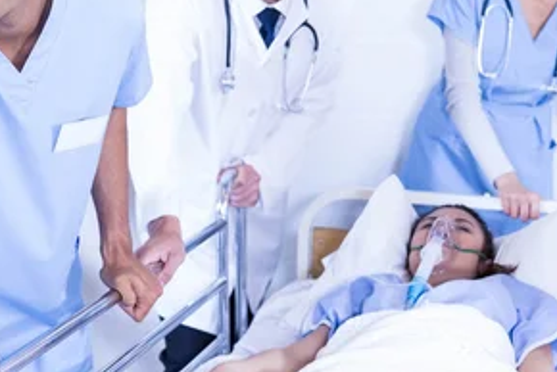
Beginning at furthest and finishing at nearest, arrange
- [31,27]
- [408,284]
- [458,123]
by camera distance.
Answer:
[458,123]
[408,284]
[31,27]

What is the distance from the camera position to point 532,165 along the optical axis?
9.33ft

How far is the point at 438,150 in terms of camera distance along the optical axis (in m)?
2.90

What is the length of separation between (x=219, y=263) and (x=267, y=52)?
0.47m

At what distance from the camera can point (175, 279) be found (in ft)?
9.01

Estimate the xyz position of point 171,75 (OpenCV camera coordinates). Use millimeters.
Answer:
(-216, -224, 2587)

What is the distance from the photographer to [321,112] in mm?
2920

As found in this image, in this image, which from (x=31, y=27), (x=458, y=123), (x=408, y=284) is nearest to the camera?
(x=31, y=27)

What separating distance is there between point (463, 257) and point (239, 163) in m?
0.49

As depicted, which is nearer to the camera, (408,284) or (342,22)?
(408,284)

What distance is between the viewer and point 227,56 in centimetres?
266

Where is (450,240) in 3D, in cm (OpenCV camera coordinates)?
(34, 11, 249)

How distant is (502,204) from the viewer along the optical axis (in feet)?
8.67

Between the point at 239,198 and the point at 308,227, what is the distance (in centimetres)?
28

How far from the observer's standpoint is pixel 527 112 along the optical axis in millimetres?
2822

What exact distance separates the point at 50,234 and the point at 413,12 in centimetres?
133

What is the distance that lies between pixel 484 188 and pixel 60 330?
136 cm

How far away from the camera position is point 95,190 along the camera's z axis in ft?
7.03

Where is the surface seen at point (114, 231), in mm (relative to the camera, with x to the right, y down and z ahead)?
(-266, 73, 2091)

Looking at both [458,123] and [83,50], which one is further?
[458,123]

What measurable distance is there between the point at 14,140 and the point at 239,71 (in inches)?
34.7

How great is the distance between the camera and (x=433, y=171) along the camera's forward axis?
291 cm

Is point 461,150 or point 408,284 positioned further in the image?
point 461,150
